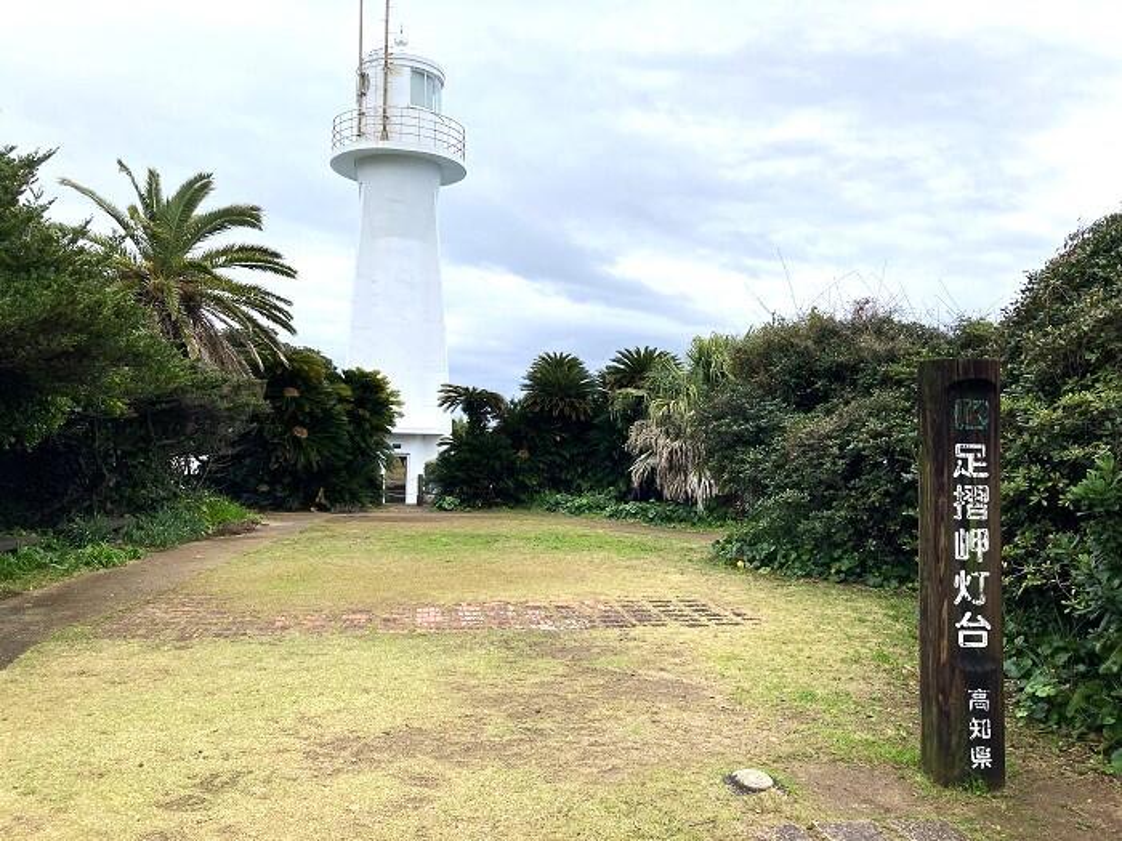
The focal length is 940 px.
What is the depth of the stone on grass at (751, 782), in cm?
373.0
